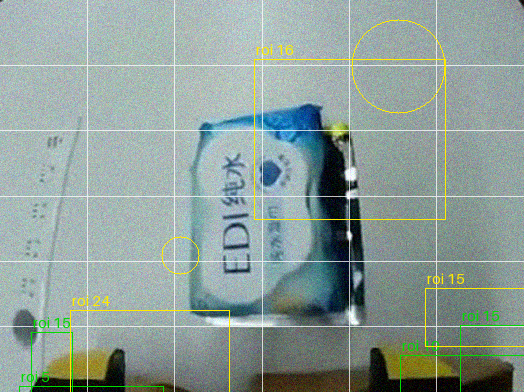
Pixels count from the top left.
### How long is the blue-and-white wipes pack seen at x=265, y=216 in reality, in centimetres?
12.4

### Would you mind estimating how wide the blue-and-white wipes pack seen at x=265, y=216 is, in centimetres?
8.3

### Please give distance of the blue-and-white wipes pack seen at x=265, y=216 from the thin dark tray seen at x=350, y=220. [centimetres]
8.7

